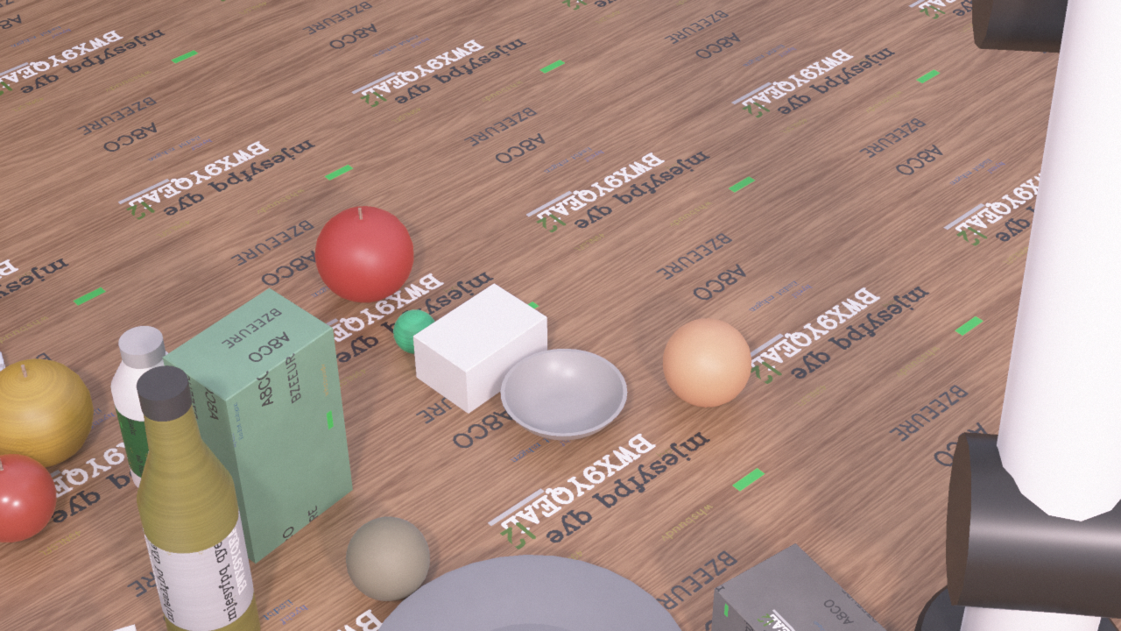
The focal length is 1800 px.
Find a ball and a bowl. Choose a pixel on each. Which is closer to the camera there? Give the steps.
Ball: at (388, 558), depth ≈ 118.9 cm
Bowl: at (563, 393), depth ≈ 137.2 cm
Depths: 118.9 < 137.2
Closer to the camera: ball
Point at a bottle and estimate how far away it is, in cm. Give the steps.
Position in the image: (191, 515)
Edge pixels: (139, 512), (235, 493)
Span in pixels = √((235 - 139)² + (512 - 493)²) = 98 px
True span ≈ 5.8 cm
Depth = focal length × true span / span in pixels = 1800 × 5.8 / 98 = 106.5 cm
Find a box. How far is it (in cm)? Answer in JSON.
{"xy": [271, 414], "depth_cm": 119.0}
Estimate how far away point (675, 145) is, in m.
1.619
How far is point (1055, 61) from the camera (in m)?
1.716
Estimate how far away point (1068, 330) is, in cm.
96.6
